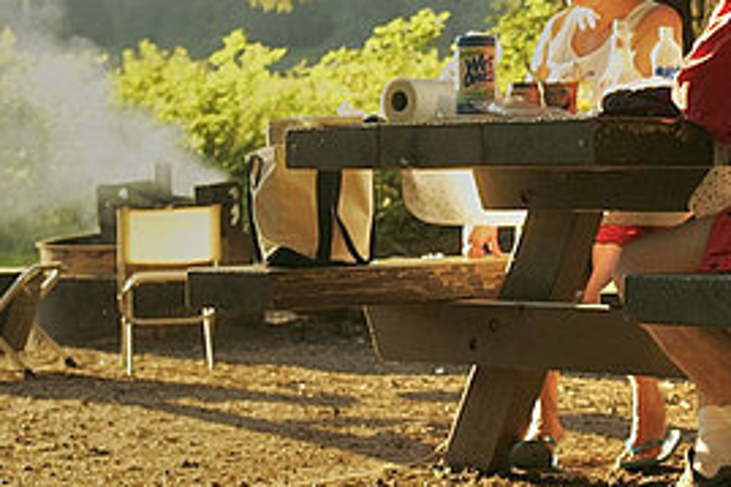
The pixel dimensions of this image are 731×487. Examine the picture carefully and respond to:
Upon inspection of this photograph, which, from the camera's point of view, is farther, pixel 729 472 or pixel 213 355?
pixel 213 355

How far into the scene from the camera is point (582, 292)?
16.1 ft

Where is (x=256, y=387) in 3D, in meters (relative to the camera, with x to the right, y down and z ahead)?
(-0.37, 0.48, 7.37)

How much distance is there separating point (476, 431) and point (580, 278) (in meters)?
0.45

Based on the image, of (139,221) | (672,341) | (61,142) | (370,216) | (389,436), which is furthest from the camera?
(61,142)

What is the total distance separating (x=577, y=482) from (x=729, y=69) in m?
1.39

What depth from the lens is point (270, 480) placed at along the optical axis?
5.33 metres

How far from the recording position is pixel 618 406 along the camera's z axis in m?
6.45

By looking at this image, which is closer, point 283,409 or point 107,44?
point 283,409

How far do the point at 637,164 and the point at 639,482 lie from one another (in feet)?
3.97

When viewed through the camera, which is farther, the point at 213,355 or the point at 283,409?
the point at 213,355

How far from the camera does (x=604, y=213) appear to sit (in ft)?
15.8

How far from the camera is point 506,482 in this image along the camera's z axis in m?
4.82

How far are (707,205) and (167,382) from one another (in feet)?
13.1

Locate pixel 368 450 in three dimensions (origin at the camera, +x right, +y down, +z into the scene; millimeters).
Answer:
(8, 544, 5754)

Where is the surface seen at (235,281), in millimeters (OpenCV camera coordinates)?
(-272, 79, 4557)

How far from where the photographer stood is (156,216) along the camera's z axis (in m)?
7.87

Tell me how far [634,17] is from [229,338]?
4.06 m

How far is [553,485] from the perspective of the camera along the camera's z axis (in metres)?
4.79

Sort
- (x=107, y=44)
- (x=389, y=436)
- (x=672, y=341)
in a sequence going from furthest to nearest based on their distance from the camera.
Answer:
(x=107, y=44), (x=389, y=436), (x=672, y=341)

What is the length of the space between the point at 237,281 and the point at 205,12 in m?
46.5

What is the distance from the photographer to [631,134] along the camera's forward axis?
3797mm

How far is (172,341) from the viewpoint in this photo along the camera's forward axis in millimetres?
8810
